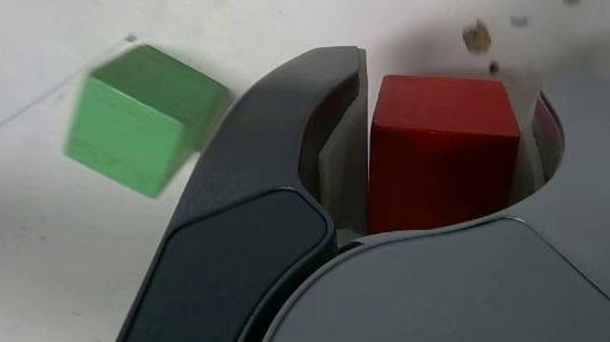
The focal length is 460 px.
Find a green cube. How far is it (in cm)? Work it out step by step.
Pixel: (148, 110)
Edge pixels: (113, 179), (173, 59)
Size in the image = sqrt((173 - 113)^2 + (179 - 59)^2) = 134 px
True size: about 5.5 cm
Depth = focal length * true size / size in the image = 460 * 5.5 / 134 = 18.9 cm
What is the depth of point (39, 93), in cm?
21.8
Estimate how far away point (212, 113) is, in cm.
19.6
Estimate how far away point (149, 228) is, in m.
0.242
